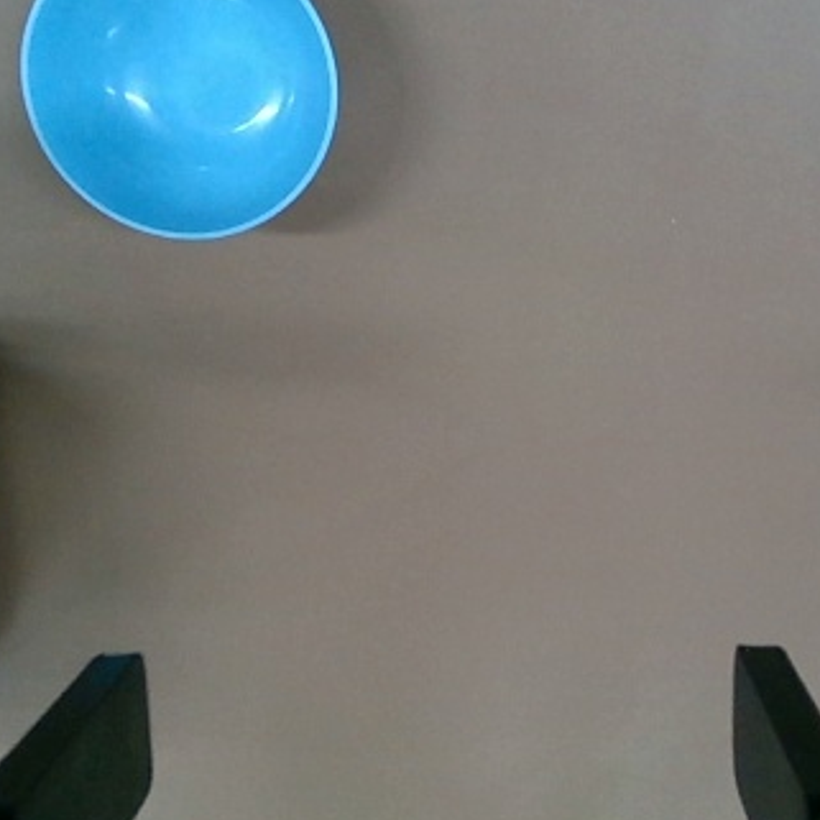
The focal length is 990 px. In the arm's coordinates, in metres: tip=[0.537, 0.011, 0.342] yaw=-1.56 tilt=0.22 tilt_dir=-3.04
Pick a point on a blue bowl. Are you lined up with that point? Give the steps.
Blue bowl: pixel (174, 60)
Spot straight below the gripper: (471, 208)
Offset right in the image ≈ -0.138 m
Offset up in the image ≈ 0.077 m
Image right, in the arm's axes = (cos(yaw), sin(yaw)) = (cos(-1.56), sin(-1.56)) = (0.011, -1.000)
Image up, in the arm's axes = (-sin(yaw), cos(yaw)) = (1.000, 0.011)
Move = offset right * image right + offset up * image up = -0.138 * (0.011, -1.000) + 0.077 * (1.000, 0.011) = (0.075, 0.139) m
Goal = tip + move = (0.537, 0.011) + (0.075, 0.139) = (0.612, 0.150) m
Distance to move = sqrt(0.075^2 + 0.139^2) = 0.158 m
Lined up (within 0.02 m)? 0.158 >= 0.02, so no
